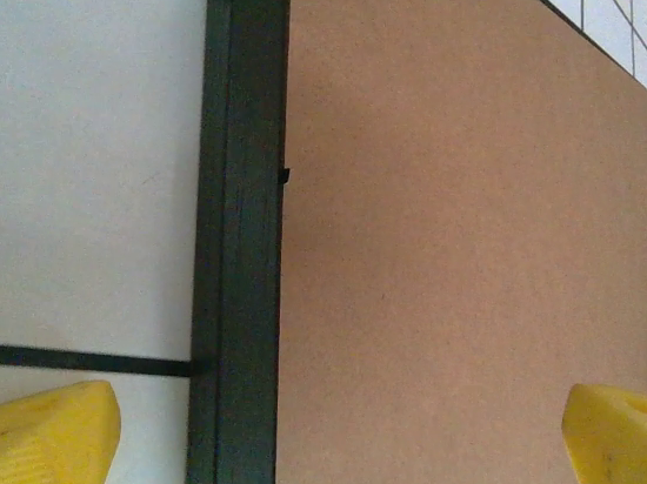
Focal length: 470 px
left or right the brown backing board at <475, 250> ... Right
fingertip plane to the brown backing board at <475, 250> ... 10.3 centimeters
